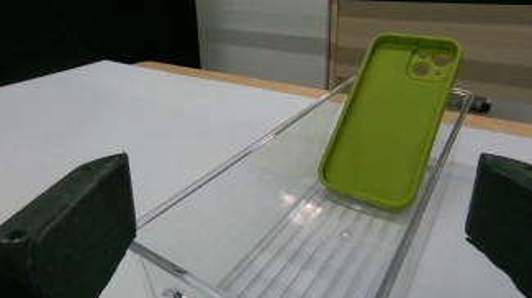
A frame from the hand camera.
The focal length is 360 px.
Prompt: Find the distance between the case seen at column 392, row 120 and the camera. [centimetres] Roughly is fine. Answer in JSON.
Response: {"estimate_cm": 29}

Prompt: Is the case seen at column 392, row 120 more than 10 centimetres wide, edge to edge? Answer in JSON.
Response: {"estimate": false}

